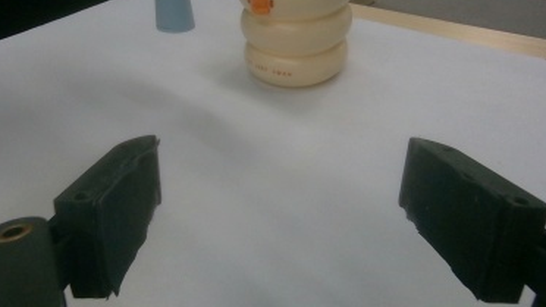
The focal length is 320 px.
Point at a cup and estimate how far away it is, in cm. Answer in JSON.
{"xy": [295, 21], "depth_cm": 26.6}
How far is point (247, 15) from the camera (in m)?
0.288
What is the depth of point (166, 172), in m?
0.240
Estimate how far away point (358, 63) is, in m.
0.332
